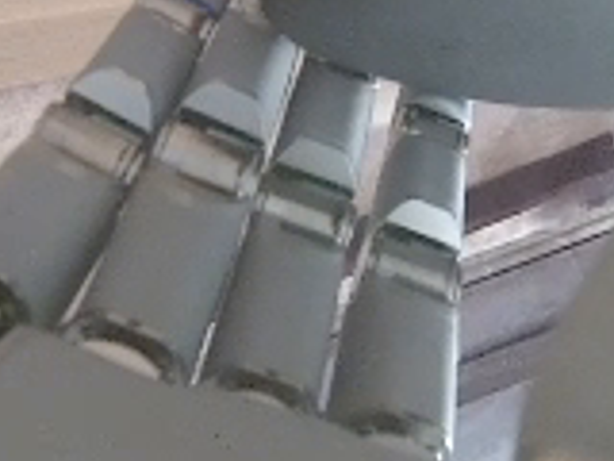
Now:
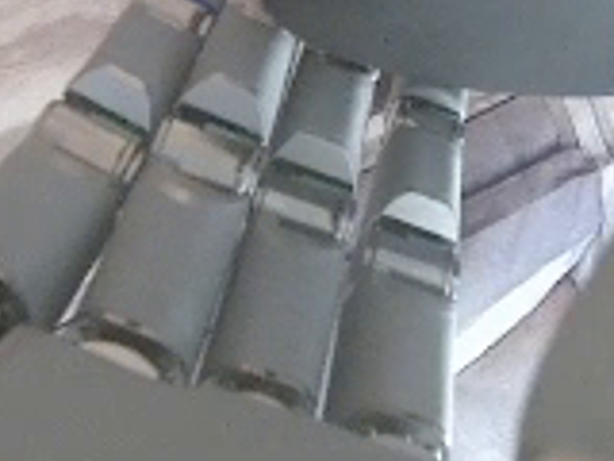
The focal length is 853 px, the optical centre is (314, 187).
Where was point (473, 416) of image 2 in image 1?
out of view
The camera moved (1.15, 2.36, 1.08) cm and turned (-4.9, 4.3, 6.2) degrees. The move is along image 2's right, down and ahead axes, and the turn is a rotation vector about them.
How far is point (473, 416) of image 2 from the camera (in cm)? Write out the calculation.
Match in image 1: out of view, so can't triangulate
Depth ≈ 67.9 cm
